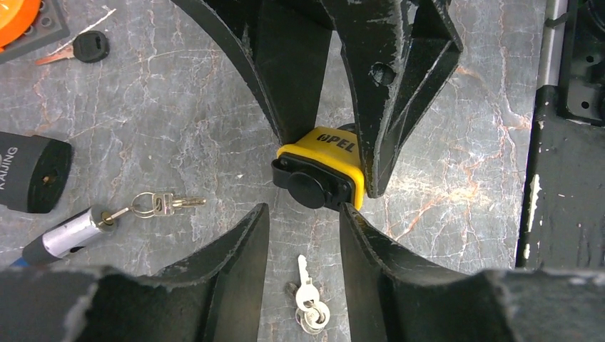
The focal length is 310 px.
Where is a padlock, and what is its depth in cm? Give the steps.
Location: (34, 156)
Opposite edges: (29, 212), (37, 135)
Span in pixels = √((37 - 29)² + (212 - 135)²) = 77 px
True span ≈ 5.7 cm
Distance from the camera = focal length × true span / span in pixels = 310 × 5.7 / 77 = 22.9 cm
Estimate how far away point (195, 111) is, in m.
0.25
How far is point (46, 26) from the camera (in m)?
0.25
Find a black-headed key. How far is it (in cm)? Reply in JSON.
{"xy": [89, 48], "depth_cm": 25.7}
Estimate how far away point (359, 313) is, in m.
0.09
